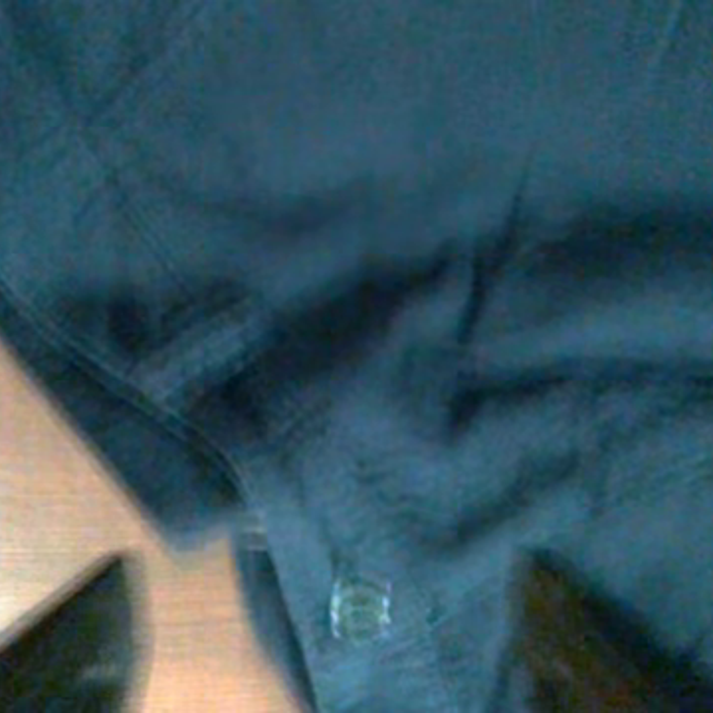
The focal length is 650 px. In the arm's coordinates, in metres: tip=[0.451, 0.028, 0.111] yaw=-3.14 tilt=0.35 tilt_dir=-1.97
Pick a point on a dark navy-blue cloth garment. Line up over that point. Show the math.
Dark navy-blue cloth garment: pixel (464, 280)
Where the gripper would land: (278, 410)
Error right in the picture ~ 0.064 m
Error up in the picture ~ 0.044 m
Picture right, in the arm's axes = (cos(yaw), sin(yaw)) = (cos(-3.14), sin(-3.14)) = (-1.000, -0.002)
Picture up, in the arm's axes = (-sin(yaw), cos(yaw)) = (0.002, -1.000)
Move = error right * picture right + error up * picture up = 0.064 * (-1.000, -0.002) + 0.044 * (0.002, -1.000) = (-0.064, -0.044) m
New position = tip + move = (0.451, 0.028) + (-0.064, -0.044) = (0.387, -0.016) m
Distance to move = sqrt((-0.064)**2 + (-0.044)**2) = 0.078 m
Lined up before the move (within 0.02 m)? 0.078 >= 0.02, so no
